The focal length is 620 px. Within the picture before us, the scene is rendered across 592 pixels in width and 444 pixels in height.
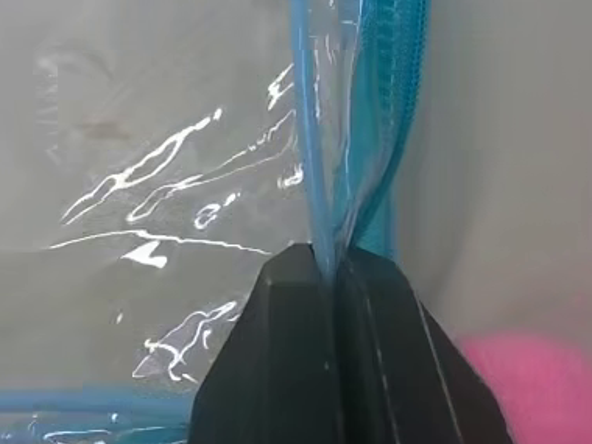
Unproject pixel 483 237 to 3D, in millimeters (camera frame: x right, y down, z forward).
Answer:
(40, 3, 132)

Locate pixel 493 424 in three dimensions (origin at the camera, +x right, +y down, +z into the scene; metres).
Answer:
(0.020, 0.020, 0.062)

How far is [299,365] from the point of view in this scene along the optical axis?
0.065m

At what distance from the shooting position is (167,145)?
5.27 inches

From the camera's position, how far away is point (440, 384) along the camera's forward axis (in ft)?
0.209

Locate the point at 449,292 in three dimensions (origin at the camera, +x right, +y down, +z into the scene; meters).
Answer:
(0.032, 0.015, 0.128)

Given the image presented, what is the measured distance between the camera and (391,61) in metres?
0.097

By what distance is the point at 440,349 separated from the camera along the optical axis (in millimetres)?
68

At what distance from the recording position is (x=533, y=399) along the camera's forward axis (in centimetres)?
9.7

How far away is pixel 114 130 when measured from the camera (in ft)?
0.457

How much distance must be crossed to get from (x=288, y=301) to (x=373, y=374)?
0.014m

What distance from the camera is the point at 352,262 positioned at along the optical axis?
0.271ft

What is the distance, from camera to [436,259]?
0.132 meters
